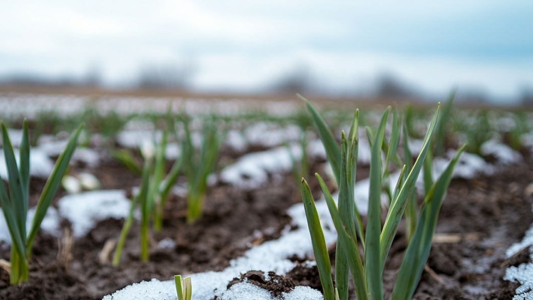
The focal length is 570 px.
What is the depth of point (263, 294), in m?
0.479
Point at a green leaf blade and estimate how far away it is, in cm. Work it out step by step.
Pixel: (52, 184)
Edge pixels: (27, 245), (81, 124)
Apparent size = sqrt((81 - 27)^2 + (245 - 124)^2) = 133 px
True size: about 12.4 cm
Depth = focal length * true size / apparent size = 570 * 12.4 / 133 = 53.1 cm
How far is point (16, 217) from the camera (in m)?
0.512
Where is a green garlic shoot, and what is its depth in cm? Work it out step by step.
Pixel: (21, 196)
Edge pixels: (13, 284), (26, 121)
Apparent size = sqrt((26 - 13)^2 + (284 - 121)^2) = 164 px
True size: about 14.8 cm
Depth = focal length * true size / apparent size = 570 * 14.8 / 164 = 51.4 cm
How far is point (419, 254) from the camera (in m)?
0.343
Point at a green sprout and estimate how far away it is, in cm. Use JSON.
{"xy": [374, 260], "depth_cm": 35.1}
